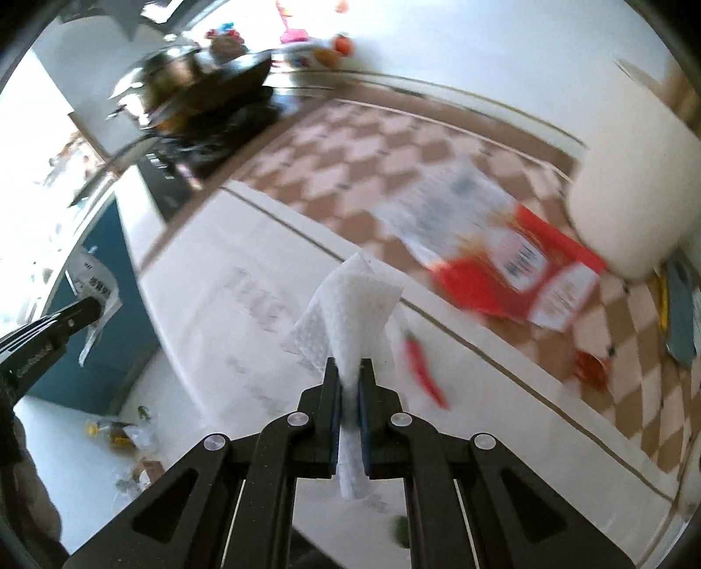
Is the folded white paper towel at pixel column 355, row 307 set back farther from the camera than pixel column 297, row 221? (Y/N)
N
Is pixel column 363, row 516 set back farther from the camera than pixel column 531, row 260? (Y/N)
N
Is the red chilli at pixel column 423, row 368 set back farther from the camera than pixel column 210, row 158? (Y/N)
N
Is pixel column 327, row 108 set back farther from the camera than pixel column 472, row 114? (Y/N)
Y
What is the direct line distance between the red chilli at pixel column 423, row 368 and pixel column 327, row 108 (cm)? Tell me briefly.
Estimated: 47.7 cm.
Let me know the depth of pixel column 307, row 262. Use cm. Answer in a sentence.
Pixel column 307, row 262 sits about 27.8 cm away.
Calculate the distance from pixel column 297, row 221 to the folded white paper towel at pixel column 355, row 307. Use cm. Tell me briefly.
approx 21.9 cm
